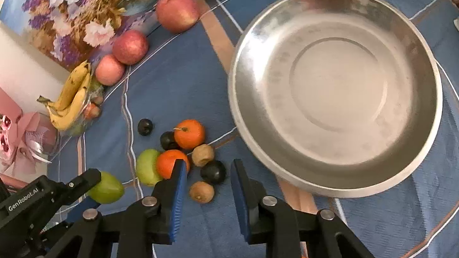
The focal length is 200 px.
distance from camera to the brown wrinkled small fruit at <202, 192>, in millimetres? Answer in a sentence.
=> The brown wrinkled small fruit at <202, 192> lies at roughly 185 millimetres from the camera.
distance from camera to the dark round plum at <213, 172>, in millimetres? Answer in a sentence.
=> The dark round plum at <213, 172> lies at roughly 188 millimetres from the camera.
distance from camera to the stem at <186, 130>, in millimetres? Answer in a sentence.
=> The stem at <186, 130> lies at roughly 214 millimetres from the camera.
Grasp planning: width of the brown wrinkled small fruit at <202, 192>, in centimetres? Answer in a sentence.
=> For the brown wrinkled small fruit at <202, 192>, the width is 2.6 centimetres.
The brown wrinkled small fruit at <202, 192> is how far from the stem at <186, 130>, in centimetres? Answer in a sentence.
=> Measured in 3D, the distance from the stem at <186, 130> to the brown wrinkled small fruit at <202, 192> is 7.0 centimetres.
